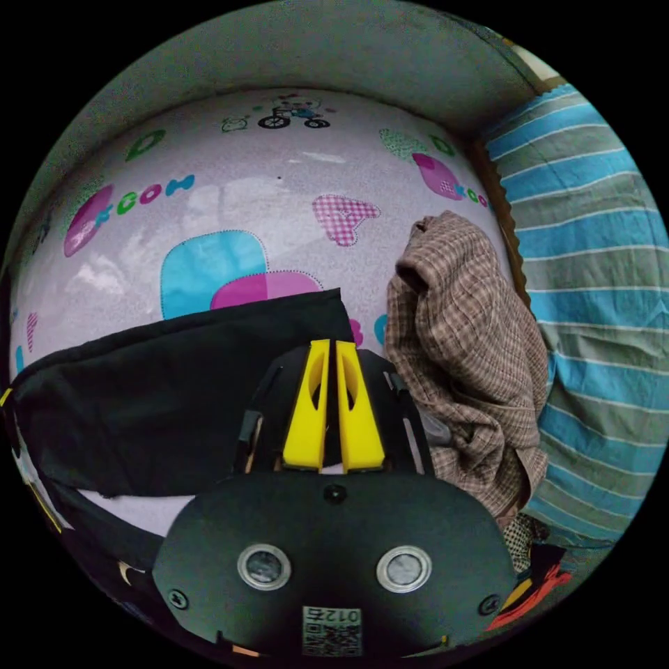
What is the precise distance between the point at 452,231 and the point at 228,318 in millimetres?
242

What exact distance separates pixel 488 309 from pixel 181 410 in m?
0.33

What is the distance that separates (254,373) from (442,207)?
1.343 feet

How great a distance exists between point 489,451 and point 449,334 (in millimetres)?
155

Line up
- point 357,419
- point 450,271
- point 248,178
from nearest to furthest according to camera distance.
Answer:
point 357,419 → point 450,271 → point 248,178

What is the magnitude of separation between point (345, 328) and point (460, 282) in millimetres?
129

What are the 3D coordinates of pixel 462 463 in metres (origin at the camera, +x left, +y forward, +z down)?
(-0.175, 0.203, 0.168)

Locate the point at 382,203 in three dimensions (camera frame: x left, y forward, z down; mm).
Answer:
(-72, 245, -205)

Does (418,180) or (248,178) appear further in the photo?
(418,180)

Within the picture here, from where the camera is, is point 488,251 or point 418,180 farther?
point 418,180

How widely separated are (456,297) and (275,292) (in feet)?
0.59

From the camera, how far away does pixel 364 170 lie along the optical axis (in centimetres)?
23.7

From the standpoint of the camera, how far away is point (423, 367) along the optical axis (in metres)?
0.21

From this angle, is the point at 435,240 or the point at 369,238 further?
the point at 369,238

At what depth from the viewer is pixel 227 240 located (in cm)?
18.7

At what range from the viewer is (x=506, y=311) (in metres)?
0.16

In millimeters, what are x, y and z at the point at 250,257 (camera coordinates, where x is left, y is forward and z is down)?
(95, 196, -93)

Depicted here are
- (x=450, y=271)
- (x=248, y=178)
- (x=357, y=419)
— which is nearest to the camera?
(x=357, y=419)

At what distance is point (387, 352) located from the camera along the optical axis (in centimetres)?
21.7

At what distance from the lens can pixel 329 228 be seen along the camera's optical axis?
22.2 centimetres

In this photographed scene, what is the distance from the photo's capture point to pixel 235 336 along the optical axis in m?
0.18

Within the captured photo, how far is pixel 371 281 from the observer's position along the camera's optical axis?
0.24 meters

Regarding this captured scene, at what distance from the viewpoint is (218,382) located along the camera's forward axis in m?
0.18
